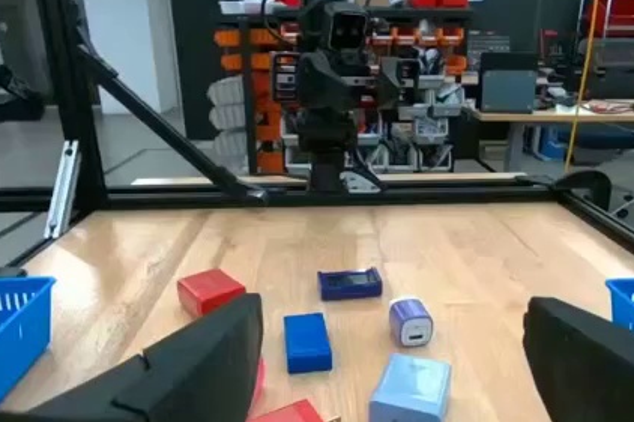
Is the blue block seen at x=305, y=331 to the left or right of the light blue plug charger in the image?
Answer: left
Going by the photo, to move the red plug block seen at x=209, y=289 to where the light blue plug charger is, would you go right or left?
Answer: right
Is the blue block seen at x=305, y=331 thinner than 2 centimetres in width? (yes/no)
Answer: no
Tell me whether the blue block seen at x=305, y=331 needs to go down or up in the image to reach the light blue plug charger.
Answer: down
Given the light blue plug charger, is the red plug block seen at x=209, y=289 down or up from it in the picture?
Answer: up
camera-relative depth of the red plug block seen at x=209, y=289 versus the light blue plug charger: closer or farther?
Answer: farther
